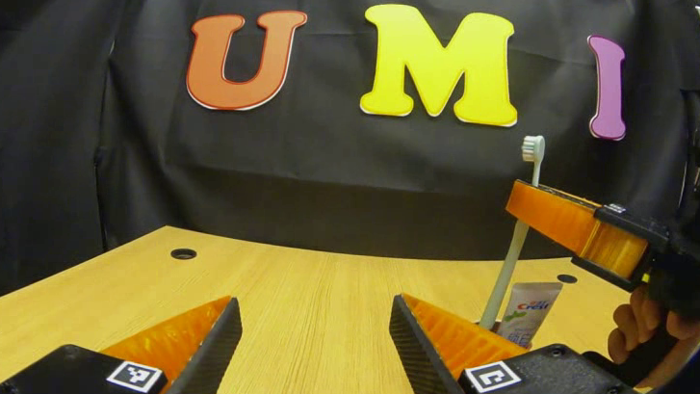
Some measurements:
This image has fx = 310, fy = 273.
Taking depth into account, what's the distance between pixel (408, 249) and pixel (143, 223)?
63.7 cm.

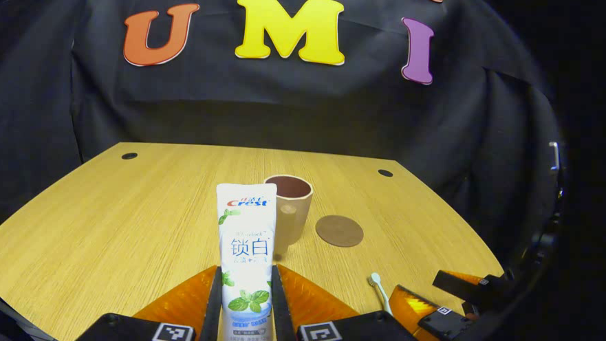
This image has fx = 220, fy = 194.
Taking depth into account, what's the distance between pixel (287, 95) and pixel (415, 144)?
52.1 cm.

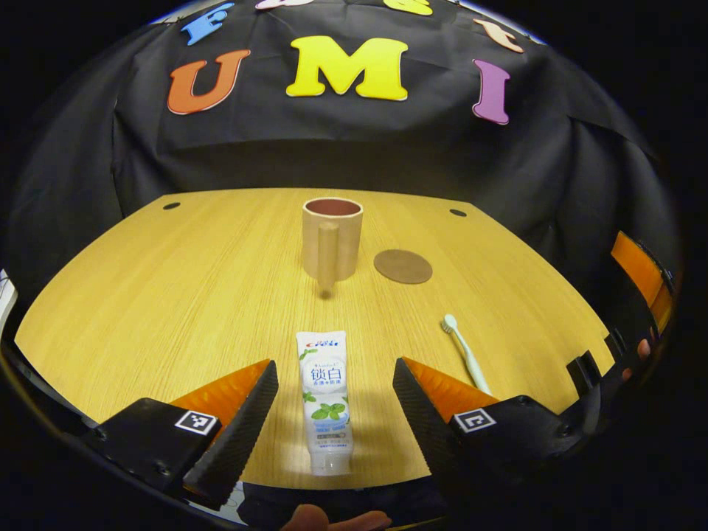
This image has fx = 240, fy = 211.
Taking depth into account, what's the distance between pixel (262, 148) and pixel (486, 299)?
67.6 cm.

